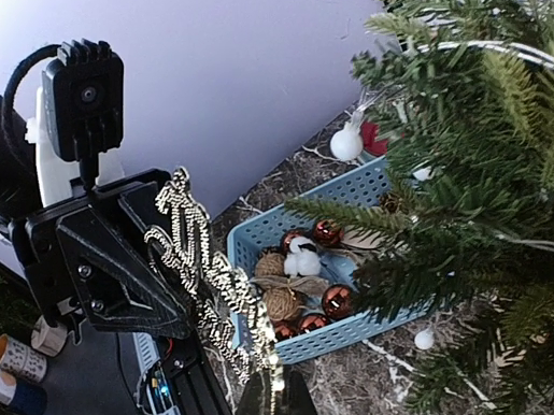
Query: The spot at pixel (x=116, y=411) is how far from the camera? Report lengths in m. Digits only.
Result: 0.528
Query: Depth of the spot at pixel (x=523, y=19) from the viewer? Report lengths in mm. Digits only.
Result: 101
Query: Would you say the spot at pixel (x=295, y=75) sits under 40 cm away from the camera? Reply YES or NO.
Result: NO
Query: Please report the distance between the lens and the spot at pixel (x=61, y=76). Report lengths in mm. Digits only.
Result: 126
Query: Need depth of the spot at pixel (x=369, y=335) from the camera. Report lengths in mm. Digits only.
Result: 419
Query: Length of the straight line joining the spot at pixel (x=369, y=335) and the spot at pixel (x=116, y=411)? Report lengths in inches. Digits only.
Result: 17.6
